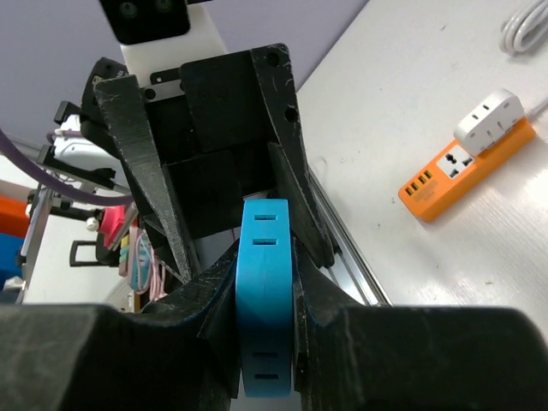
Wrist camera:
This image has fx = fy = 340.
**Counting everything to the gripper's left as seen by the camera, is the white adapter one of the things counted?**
no

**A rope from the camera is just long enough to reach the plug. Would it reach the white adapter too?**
no

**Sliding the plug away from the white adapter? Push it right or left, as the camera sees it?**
left

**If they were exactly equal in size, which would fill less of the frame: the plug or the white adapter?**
the white adapter

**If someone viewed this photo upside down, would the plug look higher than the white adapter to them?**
yes

